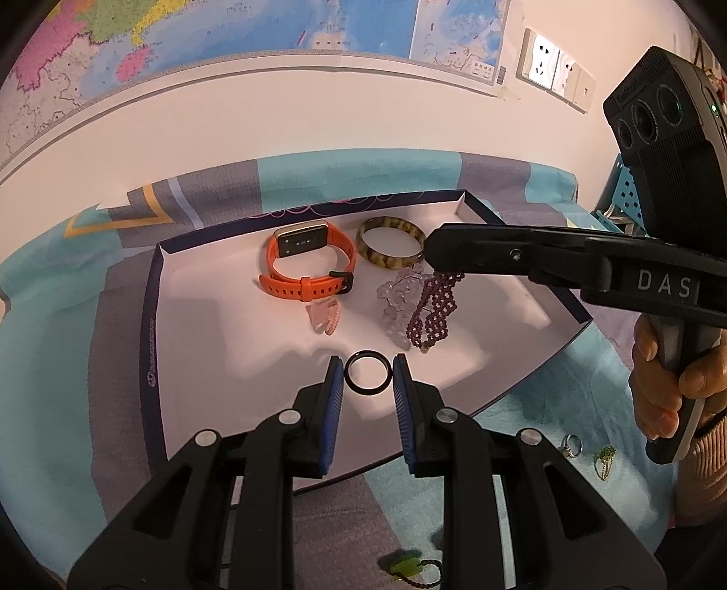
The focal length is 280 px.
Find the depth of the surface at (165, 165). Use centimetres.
I'd estimate 20.3 cm.
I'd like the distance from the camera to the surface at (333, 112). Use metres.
Looks like 0.243 m.
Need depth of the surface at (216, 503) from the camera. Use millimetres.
It's 49 mm away.
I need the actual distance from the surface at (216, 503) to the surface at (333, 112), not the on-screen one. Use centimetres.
About 30.8 cm apart.
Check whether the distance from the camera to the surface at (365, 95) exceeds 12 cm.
yes
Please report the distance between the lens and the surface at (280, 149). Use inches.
The depth is 9.9 in.
